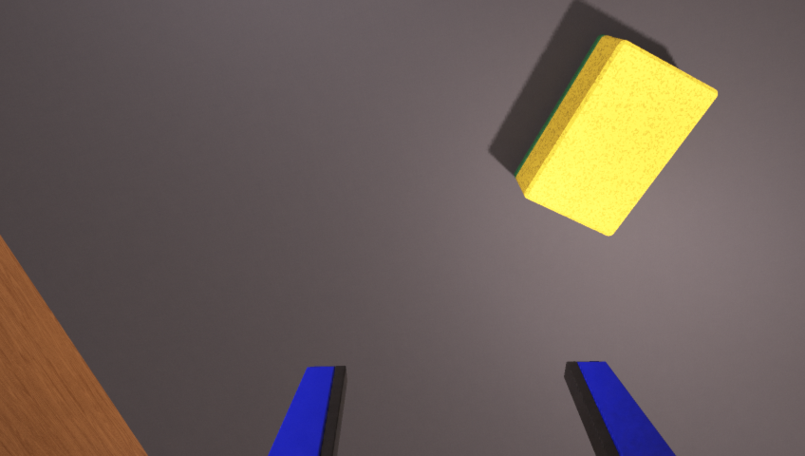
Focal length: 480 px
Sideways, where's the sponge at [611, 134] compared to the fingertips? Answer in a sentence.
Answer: I need to move sideways to line up with the sponge at [611, 134], and the move is 11.5 cm right.
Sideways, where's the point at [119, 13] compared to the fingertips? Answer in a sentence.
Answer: I need to move sideways to line up with the point at [119, 13], and the move is 19.2 cm left.
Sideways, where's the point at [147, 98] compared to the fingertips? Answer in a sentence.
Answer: I need to move sideways to line up with the point at [147, 98], and the move is 18.6 cm left.
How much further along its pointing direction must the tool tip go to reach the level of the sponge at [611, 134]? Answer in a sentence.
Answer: For the fingertips to be even with the sponge at [611, 134], the arm must advance 20.6 cm.
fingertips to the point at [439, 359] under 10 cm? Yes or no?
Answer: No.
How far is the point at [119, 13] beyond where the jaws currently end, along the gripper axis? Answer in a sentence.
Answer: The point at [119, 13] lies ahead of the gripper tips, along the gripper axis, by 25.4 cm.
